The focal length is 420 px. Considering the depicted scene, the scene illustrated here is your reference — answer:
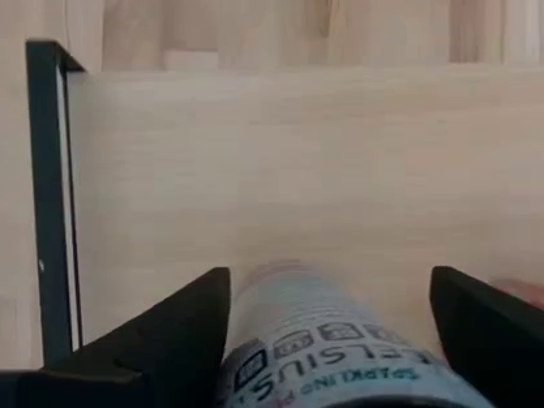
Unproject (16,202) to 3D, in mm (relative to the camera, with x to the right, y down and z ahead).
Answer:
(-200, -1, 343)

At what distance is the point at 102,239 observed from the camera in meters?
0.205

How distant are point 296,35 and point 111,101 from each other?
0.673 feet

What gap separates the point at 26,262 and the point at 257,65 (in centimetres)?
24.3

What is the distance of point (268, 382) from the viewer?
6.6cm

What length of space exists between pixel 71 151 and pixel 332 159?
4.93 inches

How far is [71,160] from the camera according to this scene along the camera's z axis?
0.205 metres

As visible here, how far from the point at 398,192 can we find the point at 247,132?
83 mm

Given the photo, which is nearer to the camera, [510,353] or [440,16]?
[510,353]

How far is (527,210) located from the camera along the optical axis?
0.219 m

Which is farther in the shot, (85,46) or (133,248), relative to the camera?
(85,46)

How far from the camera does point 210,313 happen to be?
0.283 ft

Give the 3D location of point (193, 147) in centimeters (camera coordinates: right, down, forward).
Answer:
(-3.8, -2.7, 20.9)

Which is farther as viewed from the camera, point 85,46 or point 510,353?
point 85,46

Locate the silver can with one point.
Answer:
[320,363]

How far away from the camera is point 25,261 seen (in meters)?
0.342

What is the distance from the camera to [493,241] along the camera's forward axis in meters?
0.217

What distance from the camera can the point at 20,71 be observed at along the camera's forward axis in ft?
1.136
